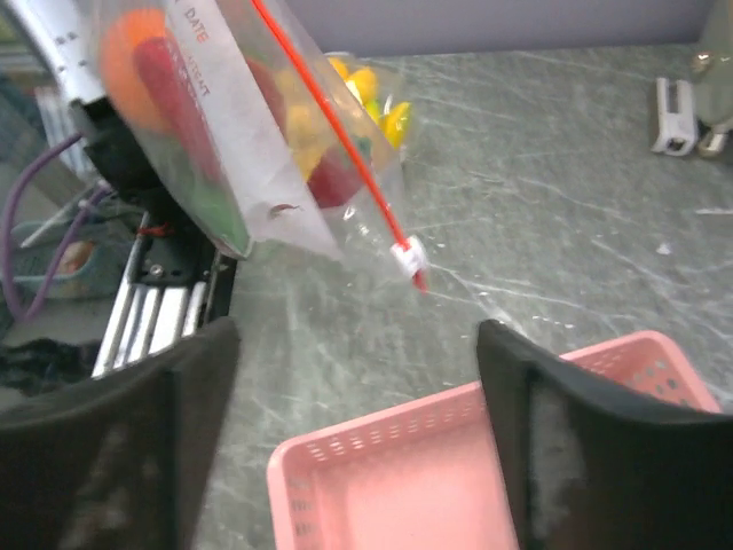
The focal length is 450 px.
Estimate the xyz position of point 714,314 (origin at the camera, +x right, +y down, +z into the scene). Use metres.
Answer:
(0.312, 0.039, 0.410)

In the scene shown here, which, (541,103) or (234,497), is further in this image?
(541,103)

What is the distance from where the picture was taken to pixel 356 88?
1.518 feet

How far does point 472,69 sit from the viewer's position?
23.41 inches

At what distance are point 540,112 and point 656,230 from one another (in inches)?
7.79

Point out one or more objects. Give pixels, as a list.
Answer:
- bag (219, 127)
- slider (407, 258)

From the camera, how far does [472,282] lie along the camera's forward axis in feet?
1.444

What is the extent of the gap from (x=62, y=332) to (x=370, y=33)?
125.1 centimetres

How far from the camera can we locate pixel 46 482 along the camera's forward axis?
0.063 meters

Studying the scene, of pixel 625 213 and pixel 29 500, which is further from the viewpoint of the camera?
pixel 625 213

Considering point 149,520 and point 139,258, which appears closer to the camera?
point 149,520

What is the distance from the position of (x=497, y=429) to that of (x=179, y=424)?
0.084 meters

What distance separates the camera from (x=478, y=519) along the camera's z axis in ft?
1.110

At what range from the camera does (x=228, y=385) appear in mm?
142

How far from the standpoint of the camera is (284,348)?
41.8cm

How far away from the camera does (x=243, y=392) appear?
1.310 ft

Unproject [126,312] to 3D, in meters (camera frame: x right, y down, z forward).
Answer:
(-0.247, 0.040, 0.444)

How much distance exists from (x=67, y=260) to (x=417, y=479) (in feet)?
4.130
